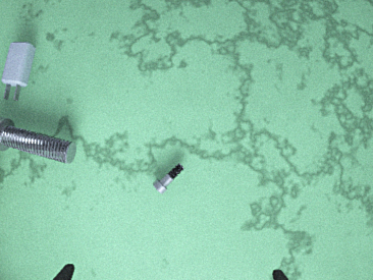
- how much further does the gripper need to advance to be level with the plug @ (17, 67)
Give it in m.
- 0.142 metres
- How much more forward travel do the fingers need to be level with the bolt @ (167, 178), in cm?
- 10.0 centimetres
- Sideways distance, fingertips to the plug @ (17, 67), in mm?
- 148 millimetres left
